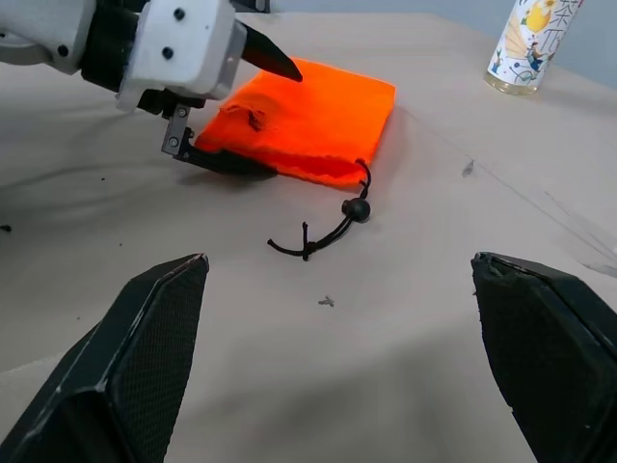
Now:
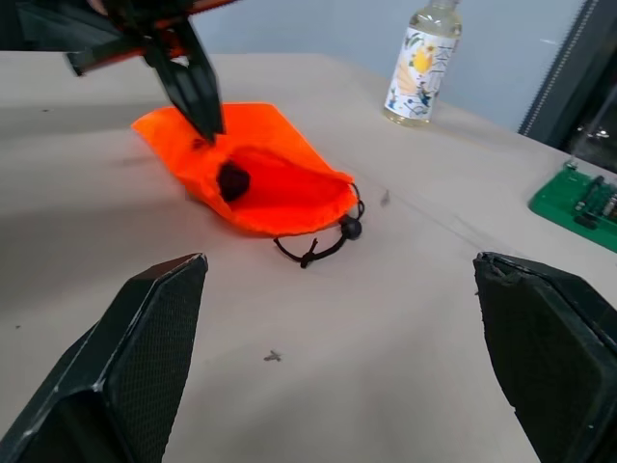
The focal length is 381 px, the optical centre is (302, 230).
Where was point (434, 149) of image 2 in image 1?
[537, 119]
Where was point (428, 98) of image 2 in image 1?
[539, 62]
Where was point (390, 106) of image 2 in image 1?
[494, 71]
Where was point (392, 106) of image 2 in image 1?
[496, 71]
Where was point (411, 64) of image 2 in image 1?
[523, 22]
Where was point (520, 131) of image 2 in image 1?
out of view
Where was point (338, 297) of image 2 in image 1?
[400, 258]
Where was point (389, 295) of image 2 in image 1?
[454, 263]
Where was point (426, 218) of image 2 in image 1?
[511, 192]
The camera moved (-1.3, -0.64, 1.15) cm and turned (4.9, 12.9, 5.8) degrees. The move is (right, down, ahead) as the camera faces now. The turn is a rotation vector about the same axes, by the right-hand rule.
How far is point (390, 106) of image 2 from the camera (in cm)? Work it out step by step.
In image 1: (494, 71)
Lens distortion: small
Without the rotation = (494, 71) rotated by (-4.9, -12.9, -5.8) degrees = (379, 106)
Parallax in x = 379 - 390 = -11 px
Pixels from centre = 379 - 302 = 77 px
Depth = (focal length * move right - pixels from centre * move ahead) / parallax = (381 * (-1.3) - 77 * 1.15) / (-11) = (-495.3 - 88.55) / (-11) = -583.85 / (-11) = 53.1 cm
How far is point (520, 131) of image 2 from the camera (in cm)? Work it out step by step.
In image 1: out of view, so can't triangulate
Depth by eye ~ 76.0 cm
